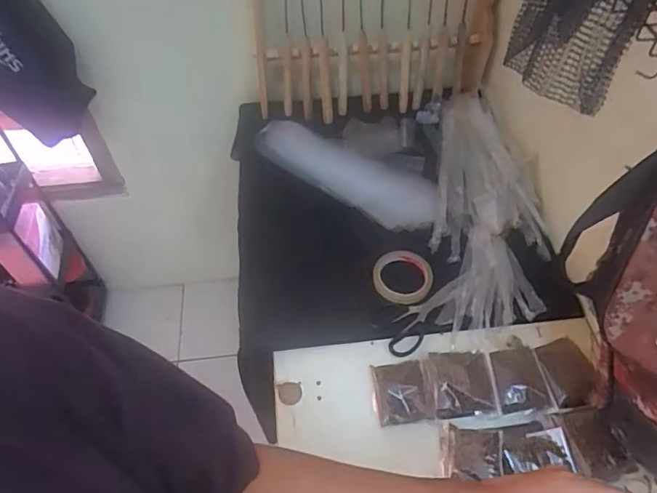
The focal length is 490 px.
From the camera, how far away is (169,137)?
1183 mm

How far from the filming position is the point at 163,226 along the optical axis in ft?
4.548

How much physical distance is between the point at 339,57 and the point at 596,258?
2.231ft

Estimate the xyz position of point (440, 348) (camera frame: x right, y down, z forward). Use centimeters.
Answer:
(16.8, 15.4, 73.9)

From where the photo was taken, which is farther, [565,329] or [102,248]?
[102,248]

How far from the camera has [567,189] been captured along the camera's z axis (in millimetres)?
832

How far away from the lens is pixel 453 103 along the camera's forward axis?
1000mm

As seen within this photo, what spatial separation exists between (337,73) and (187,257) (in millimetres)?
751

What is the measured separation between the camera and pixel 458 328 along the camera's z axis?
29.96 inches

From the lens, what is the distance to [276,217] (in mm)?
975

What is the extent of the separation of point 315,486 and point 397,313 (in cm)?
40.1

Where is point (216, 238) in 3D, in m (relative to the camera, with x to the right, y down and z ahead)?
(-0.330, -0.023, 1.448)

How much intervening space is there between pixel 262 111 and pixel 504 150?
529 millimetres

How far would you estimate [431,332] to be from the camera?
0.757 meters

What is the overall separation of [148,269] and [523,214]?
109.3cm

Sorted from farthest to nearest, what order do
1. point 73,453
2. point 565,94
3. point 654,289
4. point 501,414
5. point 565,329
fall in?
1. point 565,329
2. point 501,414
3. point 654,289
4. point 565,94
5. point 73,453

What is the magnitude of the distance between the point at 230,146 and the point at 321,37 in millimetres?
375

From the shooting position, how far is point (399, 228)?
0.880 metres

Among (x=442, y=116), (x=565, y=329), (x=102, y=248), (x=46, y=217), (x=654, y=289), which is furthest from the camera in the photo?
(x=102, y=248)

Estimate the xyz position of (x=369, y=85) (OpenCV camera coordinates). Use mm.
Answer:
(90, -354, 1078)

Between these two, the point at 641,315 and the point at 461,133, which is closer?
the point at 641,315

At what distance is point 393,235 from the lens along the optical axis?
2.884ft

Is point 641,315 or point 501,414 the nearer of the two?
point 641,315
